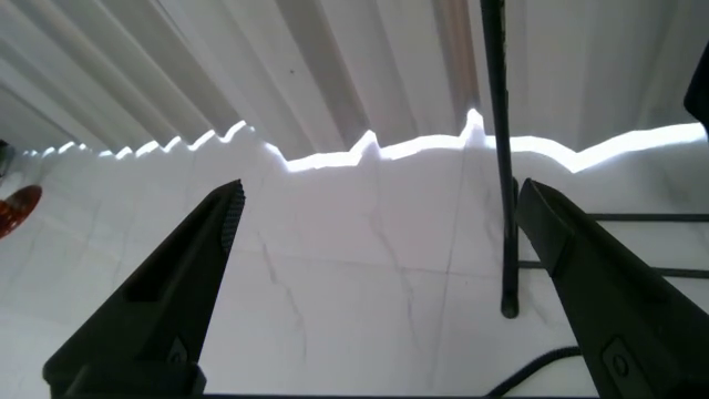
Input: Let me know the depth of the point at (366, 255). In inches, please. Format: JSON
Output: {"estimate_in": 43.7}
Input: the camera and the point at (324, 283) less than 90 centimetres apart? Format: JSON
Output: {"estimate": false}
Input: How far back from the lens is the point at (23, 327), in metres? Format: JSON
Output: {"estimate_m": 1.485}
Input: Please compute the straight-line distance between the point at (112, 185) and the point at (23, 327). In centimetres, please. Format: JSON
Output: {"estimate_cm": 67.7}
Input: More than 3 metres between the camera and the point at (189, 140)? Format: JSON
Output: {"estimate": false}
